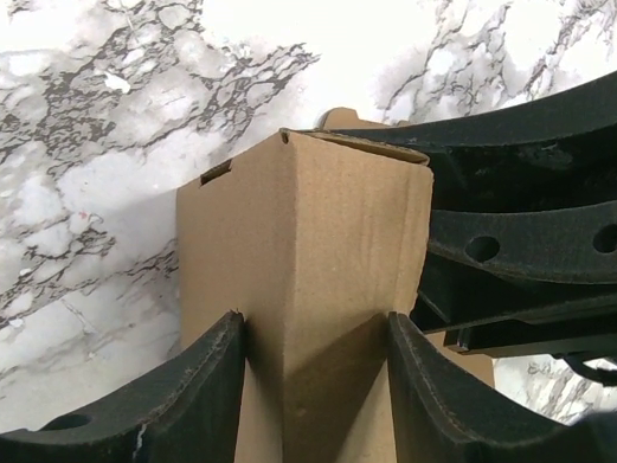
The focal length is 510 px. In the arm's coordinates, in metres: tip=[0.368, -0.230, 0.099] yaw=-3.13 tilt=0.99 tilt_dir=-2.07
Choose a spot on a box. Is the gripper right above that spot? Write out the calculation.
Box: at (304, 217)
Going straight down, the gripper lands at: (317, 324)
Error right in the picture ≈ -0.014 m
Error up in the picture ≈ 0.030 m
Picture right, in the arm's axes = (cos(yaw), sin(yaw)) = (cos(-3.13), sin(-3.13)) = (-1.000, -0.012)
Picture up, in the arm's axes = (-sin(yaw), cos(yaw)) = (0.012, -1.000)
Move = error right · picture right + error up · picture up = -0.014 · (-1.000, -0.012) + 0.030 · (0.012, -1.000) = (0.014, -0.030) m
Target = tip + move = (0.368, -0.230) + (0.014, -0.030) = (0.382, -0.260) m
Distance to move = √(0.014² + (-0.030)²) = 0.033 m
Lined up (within 0.02 m)? 0.033 ≥ 0.02, so no
